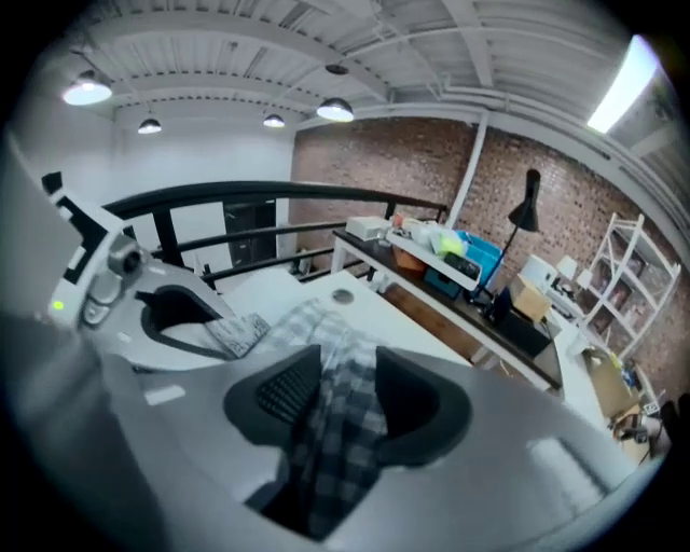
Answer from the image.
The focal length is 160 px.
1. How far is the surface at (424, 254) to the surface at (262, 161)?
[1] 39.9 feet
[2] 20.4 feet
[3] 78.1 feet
2
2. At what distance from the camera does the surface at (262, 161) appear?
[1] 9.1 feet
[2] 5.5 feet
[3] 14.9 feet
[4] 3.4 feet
3
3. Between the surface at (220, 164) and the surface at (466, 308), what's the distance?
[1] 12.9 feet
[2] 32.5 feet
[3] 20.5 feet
3
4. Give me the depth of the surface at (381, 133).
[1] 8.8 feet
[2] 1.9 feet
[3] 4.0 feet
1
